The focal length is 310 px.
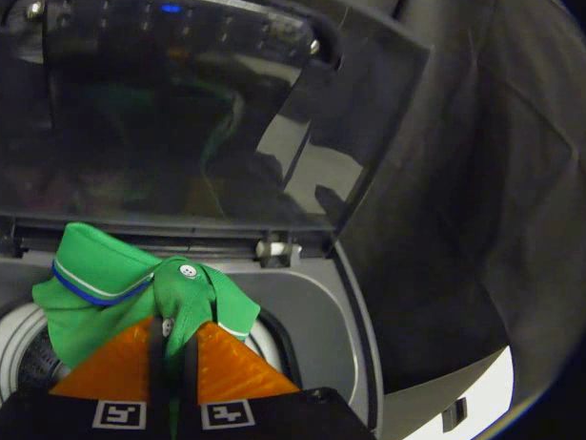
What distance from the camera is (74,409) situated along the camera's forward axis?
52 millimetres

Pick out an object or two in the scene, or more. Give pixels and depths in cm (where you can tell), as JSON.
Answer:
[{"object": "shirt", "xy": [131, 297]}, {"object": "lid", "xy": [151, 96], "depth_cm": 15.4}, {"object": "drum", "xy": [22, 359], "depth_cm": 17.8}]

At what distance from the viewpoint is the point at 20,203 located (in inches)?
6.37

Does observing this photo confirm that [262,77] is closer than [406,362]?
Yes

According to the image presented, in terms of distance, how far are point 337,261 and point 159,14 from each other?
0.305 metres

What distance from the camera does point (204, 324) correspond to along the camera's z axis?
0.131m

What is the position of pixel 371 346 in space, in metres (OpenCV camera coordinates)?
(0.092, 0.145, 0.292)

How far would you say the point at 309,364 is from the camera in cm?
30.6

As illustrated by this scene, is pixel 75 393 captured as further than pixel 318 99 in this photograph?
No

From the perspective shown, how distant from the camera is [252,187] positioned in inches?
9.52

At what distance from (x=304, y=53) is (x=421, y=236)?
614mm

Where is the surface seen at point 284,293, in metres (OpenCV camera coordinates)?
(-0.005, 0.083, 0.305)

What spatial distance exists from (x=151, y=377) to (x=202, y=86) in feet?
0.564

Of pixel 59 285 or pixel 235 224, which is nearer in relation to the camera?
pixel 59 285

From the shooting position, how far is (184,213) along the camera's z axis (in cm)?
23.0

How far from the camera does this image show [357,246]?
0.824 metres

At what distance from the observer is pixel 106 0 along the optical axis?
0.324 ft

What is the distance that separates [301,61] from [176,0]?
0.291ft
